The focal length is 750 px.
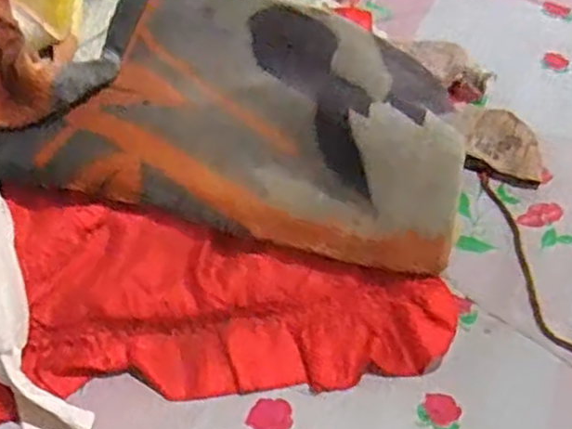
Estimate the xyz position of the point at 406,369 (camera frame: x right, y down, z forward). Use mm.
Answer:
(99, 128, 617)

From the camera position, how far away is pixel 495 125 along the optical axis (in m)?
0.797

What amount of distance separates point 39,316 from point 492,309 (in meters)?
0.388

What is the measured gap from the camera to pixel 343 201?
0.629 metres

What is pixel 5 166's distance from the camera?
0.588m

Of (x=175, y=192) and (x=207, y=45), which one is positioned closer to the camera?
(x=175, y=192)

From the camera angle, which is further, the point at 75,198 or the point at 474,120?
the point at 474,120

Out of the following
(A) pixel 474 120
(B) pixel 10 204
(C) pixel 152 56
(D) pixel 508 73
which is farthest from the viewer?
(D) pixel 508 73

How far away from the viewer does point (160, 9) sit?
73.1 cm

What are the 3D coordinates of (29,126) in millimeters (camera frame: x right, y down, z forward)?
(-205, -70, 588)

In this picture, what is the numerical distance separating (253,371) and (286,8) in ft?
1.218

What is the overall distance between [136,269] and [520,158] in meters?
0.404

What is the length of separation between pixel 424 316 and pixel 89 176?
30.0cm

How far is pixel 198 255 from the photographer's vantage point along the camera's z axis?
2.052ft

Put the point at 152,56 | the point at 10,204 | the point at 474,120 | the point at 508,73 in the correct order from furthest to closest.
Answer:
the point at 508,73, the point at 474,120, the point at 152,56, the point at 10,204

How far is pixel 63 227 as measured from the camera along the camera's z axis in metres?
0.593

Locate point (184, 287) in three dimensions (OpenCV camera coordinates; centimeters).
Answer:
(-8.6, 6.2, 62.8)

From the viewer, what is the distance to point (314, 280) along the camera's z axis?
0.649m

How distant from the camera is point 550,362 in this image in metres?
0.615

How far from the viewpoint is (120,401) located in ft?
1.973

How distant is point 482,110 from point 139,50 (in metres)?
0.368

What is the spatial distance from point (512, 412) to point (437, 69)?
1.433 feet

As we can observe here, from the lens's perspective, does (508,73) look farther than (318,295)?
Yes
